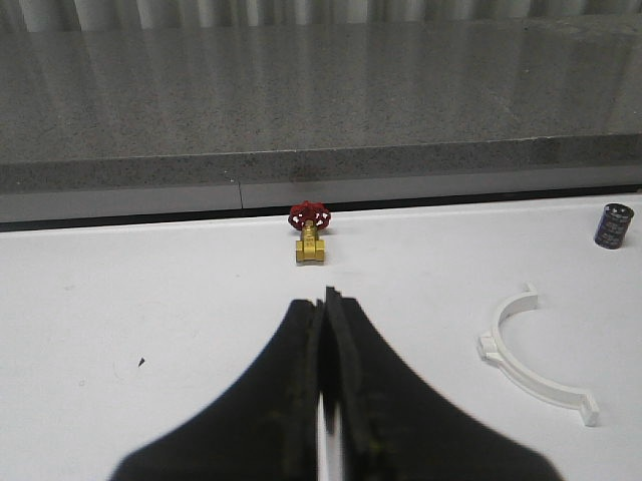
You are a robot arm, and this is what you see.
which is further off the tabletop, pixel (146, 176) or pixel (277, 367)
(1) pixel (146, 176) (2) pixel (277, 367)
2
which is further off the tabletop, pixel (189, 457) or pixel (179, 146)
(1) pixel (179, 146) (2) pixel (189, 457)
2
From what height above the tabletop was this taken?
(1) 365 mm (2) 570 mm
1
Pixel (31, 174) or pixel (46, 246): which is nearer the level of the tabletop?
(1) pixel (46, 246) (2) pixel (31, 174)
1
